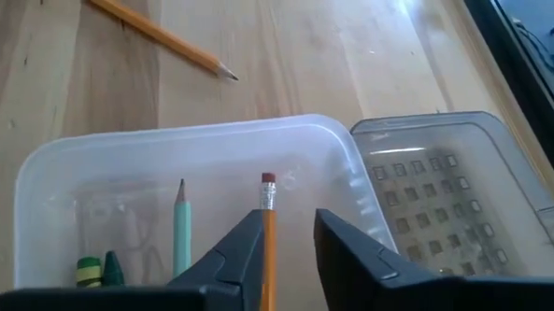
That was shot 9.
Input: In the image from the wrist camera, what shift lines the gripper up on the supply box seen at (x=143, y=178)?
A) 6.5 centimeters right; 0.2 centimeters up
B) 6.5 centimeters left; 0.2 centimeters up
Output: B
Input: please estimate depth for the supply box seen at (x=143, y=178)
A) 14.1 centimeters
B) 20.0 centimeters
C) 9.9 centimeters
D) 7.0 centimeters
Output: A
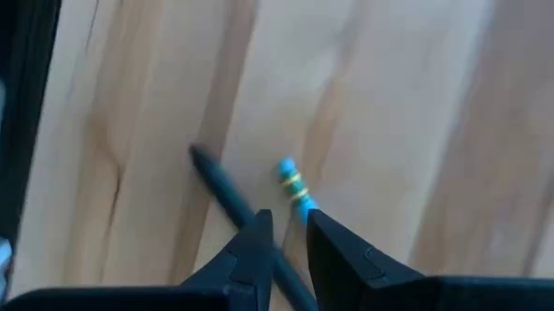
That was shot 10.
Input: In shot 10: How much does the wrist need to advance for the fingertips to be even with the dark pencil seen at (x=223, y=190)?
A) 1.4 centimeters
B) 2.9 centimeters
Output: B
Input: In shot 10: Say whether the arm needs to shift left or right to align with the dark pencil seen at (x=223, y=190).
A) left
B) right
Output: A
